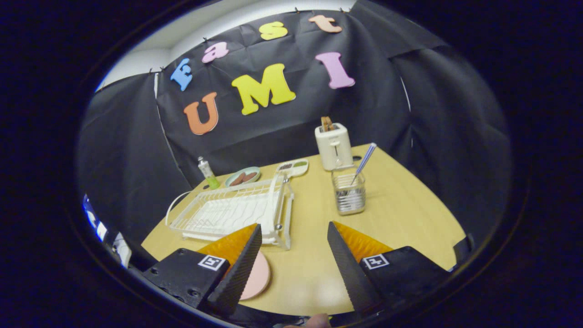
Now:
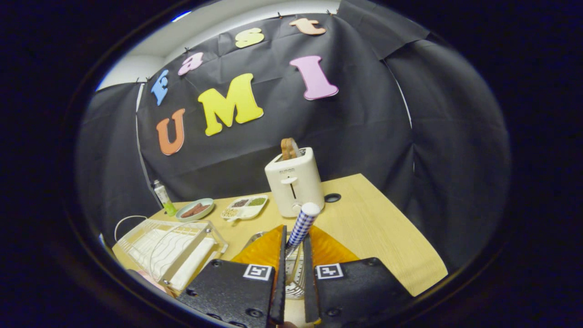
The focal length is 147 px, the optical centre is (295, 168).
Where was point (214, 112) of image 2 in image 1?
[250, 95]
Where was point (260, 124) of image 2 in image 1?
[293, 105]
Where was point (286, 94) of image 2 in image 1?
[314, 82]
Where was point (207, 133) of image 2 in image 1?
[244, 112]
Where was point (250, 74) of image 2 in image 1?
[282, 64]
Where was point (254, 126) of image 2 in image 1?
[287, 107]
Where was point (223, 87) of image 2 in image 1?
[257, 74]
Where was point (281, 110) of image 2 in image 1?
[311, 94]
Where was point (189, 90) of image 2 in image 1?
[218, 76]
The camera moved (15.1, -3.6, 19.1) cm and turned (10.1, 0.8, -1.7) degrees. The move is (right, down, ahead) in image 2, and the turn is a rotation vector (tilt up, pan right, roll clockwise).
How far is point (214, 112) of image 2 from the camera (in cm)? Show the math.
In image 1: (250, 95)
Lens distortion: too large to triangulate
Estimated depth ≈ 61.6 cm
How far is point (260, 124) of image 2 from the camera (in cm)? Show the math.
In image 1: (293, 105)
Lens distortion: too large to triangulate
Estimated depth ≈ 62.0 cm
